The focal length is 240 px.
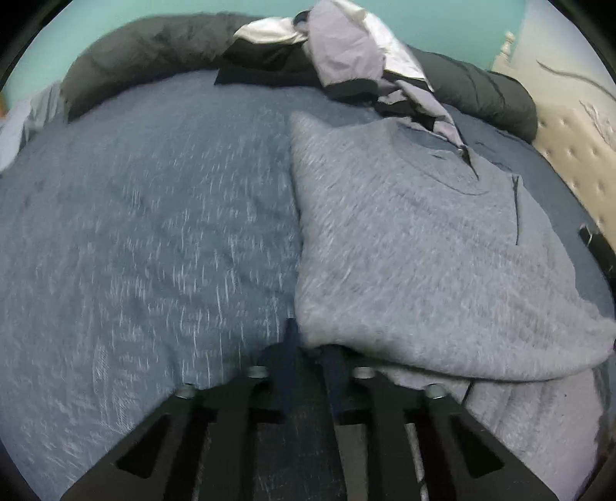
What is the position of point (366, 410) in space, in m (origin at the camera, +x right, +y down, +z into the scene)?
(0.019, 0.047, 0.065)

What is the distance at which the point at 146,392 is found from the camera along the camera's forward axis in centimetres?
9.8

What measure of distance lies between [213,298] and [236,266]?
0.089 ft

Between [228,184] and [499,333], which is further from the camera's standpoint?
[228,184]

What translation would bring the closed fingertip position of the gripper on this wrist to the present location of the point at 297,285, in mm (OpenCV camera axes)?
(-6, -21, 14)

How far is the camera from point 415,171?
0.765 ft

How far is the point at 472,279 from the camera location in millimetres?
161

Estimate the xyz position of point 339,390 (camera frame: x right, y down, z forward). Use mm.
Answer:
(11, 46, 76)

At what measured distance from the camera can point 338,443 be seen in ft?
0.323

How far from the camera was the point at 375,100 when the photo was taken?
1.134ft

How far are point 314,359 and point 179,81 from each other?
0.674 meters

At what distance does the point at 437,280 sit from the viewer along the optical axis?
0.153m

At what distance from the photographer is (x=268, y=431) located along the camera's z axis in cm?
9.9

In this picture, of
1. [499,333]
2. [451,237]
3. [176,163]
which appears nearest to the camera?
[499,333]

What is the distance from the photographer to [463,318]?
0.448ft

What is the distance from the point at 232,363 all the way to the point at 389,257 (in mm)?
118

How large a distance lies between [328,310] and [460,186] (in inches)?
9.88

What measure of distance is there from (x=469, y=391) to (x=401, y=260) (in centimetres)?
10.7

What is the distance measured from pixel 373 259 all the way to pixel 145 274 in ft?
0.516

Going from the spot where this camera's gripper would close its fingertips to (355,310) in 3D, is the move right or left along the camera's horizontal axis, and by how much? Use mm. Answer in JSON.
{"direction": "right", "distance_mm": 27}

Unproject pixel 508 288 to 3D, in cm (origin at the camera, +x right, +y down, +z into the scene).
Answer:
(18.3, 2.4, 16.0)

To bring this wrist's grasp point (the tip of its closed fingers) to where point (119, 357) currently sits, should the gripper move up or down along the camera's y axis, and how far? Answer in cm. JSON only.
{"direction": "down", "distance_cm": 2.4}

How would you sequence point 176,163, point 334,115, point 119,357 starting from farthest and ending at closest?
point 334,115 → point 176,163 → point 119,357

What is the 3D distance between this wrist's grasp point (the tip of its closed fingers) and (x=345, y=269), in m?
0.041

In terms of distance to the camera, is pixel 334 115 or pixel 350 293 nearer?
pixel 350 293

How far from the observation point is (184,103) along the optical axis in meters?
0.325

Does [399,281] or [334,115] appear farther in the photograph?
[334,115]
